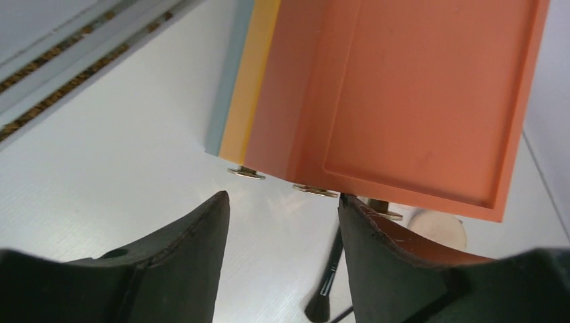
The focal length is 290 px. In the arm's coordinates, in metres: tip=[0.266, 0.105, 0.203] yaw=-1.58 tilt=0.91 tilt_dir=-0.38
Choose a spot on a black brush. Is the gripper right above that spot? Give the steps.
Black brush: at (317, 311)
Spot straight below the gripper: (211, 170)
Gap right in the image ≈ 0.138 m
Gap up in the image ≈ -0.198 m
Image right, in the arm's axes = (cos(yaw), sin(yaw)) = (cos(-1.58), sin(-1.58)) = (-0.009, -1.000)
Image up, in the arm's axes = (-sin(yaw), cos(yaw)) = (1.000, -0.009)
Move = gap right × image right + gap up × image up = 0.138 × (-0.009, -1.000) + (-0.198) × (1.000, -0.009) = (-0.199, -0.136) m
New position = tip + move = (0.266, 0.105) + (-0.199, -0.136) = (0.067, -0.031) m
Length of the move = √((-0.199)² + (-0.136)²) = 0.241 m
Lined up (within 0.02 m)? 0.241 ≥ 0.02, so no
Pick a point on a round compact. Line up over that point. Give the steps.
Round compact: at (434, 225)
Spot straight below the gripper: (211, 170)
Gap right in the image ≈ 0.339 m
Gap up in the image ≈ -0.097 m
Image right, in the arm's axes = (cos(yaw), sin(yaw)) = (cos(-1.58), sin(-1.58)) = (-0.009, -1.000)
Image up, in the arm's axes = (-sin(yaw), cos(yaw)) = (1.000, -0.009)
Move = gap right × image right + gap up × image up = 0.339 × (-0.009, -1.000) + (-0.097) × (1.000, -0.009) = (-0.100, -0.338) m
New position = tip + move = (0.266, 0.105) + (-0.100, -0.338) = (0.166, -0.233) m
Length of the move = √((-0.100)² + (-0.338)²) = 0.352 m
Lined up before moving (within 0.02 m)? 0.352 ≥ 0.02, so no
